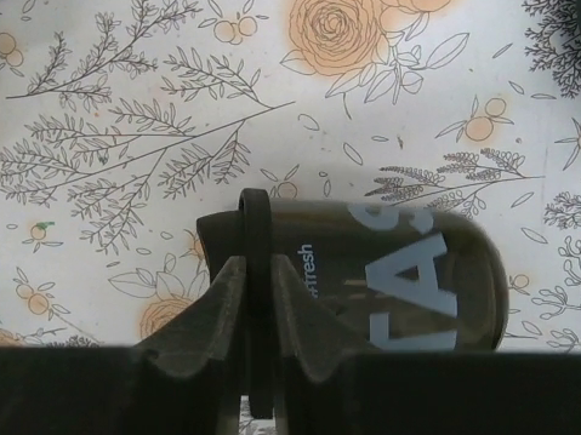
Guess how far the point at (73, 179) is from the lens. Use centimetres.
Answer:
23.2 centimetres.
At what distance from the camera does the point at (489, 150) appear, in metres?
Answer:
0.215 metres.
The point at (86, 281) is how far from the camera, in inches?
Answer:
9.7 inches.
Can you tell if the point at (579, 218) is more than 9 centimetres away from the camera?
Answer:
Yes.
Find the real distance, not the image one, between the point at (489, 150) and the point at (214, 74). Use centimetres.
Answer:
12.8 centimetres.
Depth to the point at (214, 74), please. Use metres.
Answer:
0.213 metres.
